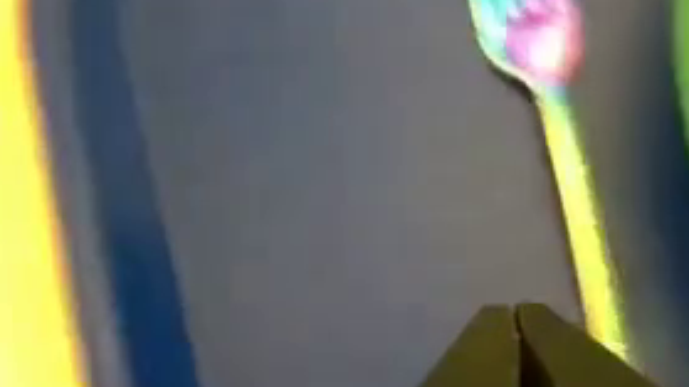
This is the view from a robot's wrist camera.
- For this image, determine the depth of pixel (655, 203). Use centimeters. Format: JSON
- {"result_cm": 19.3}
- Camera-to-pixel (421, 220) range? Use centimeters. Format: JSON
- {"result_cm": 19.9}
- What's the camera depth reading for pixel (593, 215)? Use centimeters. Format: JSON
- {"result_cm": 19.3}
- What distance separates pixel (342, 141) from the camera? Use centimeters. Format: JSON
- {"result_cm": 20.7}
- the depth at pixel (339, 154)? Use centimeters. Format: JSON
- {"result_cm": 20.7}
- distance camera pixel (366, 368)
Use centimeters. Format: JSON
- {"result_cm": 19.1}
- Guess how far pixel (8, 107) is from the lens. Use centimeters. Format: JSON
- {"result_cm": 22.4}
